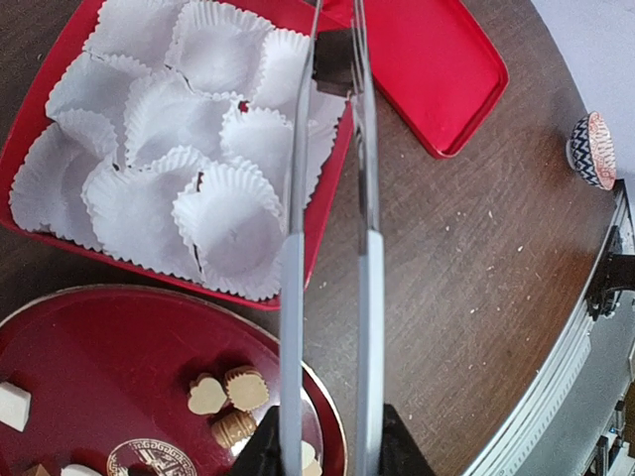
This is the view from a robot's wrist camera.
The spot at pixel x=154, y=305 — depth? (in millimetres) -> Approximately 193 mm
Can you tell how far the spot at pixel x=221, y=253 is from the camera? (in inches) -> Approximately 7.6 in
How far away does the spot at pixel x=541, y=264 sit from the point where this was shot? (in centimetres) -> Approximately 36.4 cm
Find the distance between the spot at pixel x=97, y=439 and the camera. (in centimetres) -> Approximately 17.3 cm
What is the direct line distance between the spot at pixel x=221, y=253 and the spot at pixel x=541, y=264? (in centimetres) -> Approximately 37.6 cm
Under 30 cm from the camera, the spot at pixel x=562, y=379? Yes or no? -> No
